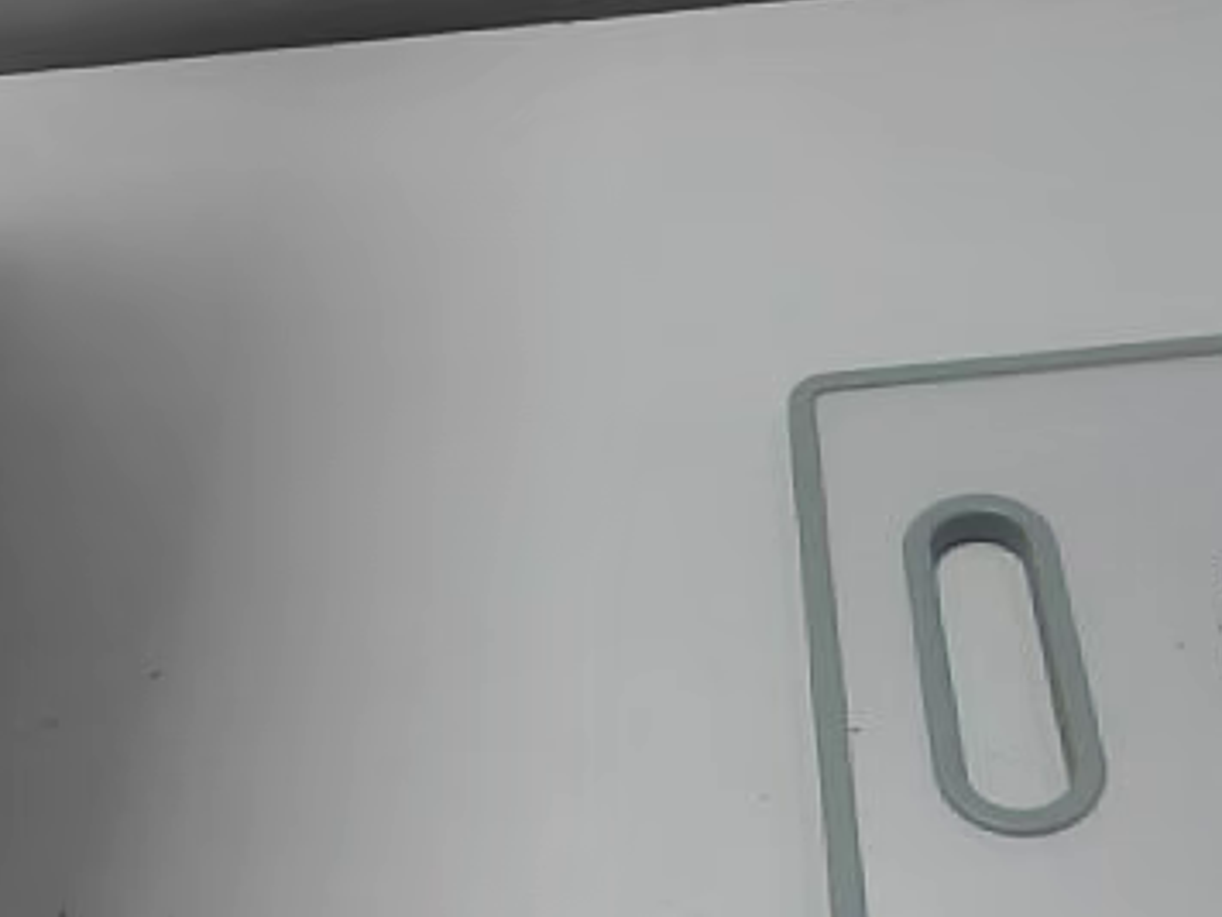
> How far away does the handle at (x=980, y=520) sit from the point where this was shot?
approx. 17.7 inches
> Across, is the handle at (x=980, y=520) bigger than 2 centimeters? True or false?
true
